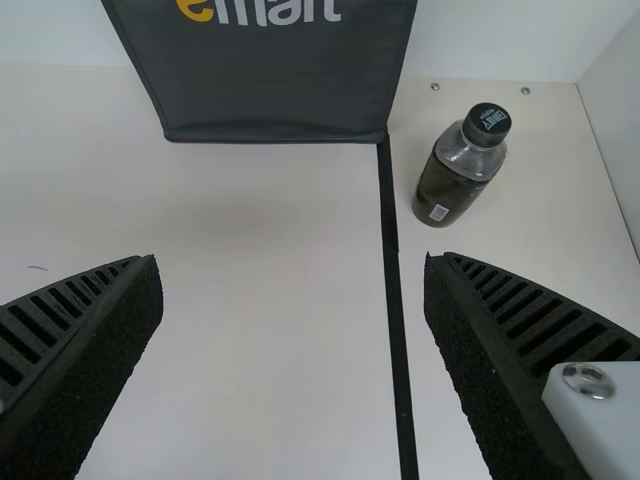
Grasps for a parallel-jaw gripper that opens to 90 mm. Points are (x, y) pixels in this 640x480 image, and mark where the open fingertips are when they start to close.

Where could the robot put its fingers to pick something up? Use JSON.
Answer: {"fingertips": [[456, 112], [514, 150]]}

